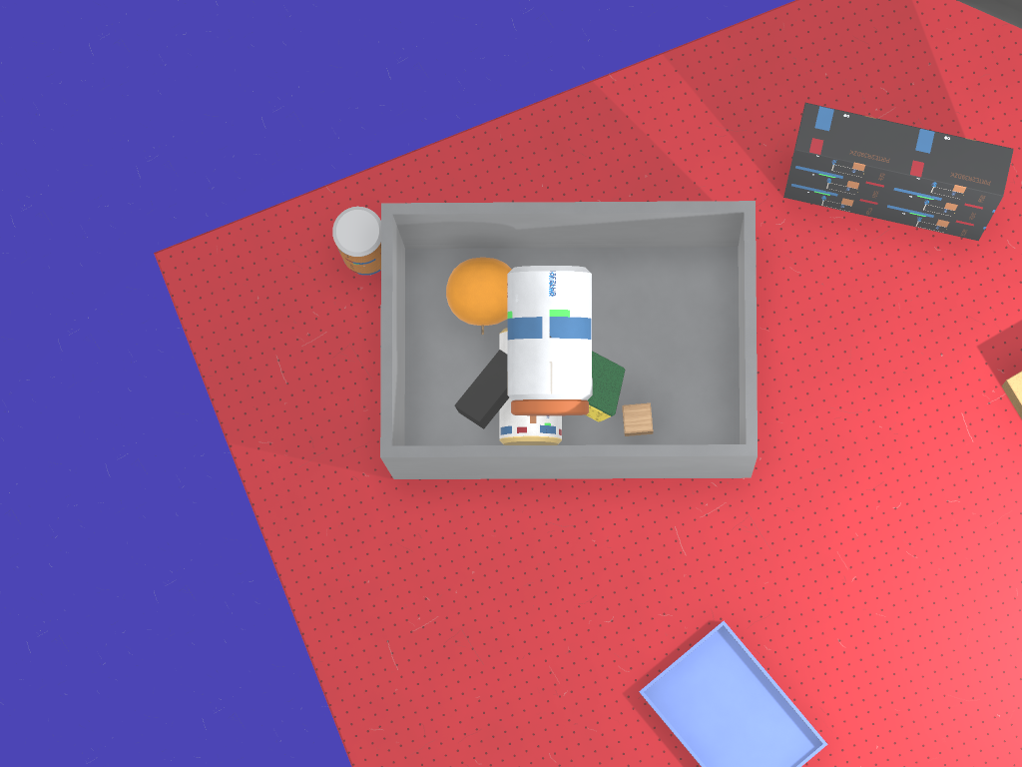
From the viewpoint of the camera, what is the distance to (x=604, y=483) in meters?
4.04

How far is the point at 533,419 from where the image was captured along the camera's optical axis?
3.98 meters

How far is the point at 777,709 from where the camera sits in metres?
4.00

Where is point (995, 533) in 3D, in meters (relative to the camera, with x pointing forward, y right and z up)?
(4.023, 0.513, -0.159)

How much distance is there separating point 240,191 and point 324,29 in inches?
9.60

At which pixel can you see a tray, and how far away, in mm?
(731, 708), 4005 mm

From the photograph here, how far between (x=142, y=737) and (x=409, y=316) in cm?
108.1

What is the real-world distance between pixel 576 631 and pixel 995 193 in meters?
0.66

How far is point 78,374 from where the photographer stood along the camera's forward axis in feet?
16.39

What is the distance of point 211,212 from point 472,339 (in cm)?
103.4

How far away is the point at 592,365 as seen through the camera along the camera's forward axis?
3.99 meters

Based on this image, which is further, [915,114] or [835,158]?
[915,114]

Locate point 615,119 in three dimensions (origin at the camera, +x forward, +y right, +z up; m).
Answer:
(4.092, 0.112, 0.284)

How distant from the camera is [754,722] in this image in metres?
4.00

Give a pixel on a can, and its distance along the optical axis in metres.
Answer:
(359, 240), 3.948 metres

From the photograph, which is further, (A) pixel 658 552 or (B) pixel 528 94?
(B) pixel 528 94

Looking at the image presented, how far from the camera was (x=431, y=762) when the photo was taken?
401.1cm

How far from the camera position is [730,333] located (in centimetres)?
405.6

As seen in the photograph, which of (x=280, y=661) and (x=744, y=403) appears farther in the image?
(x=280, y=661)
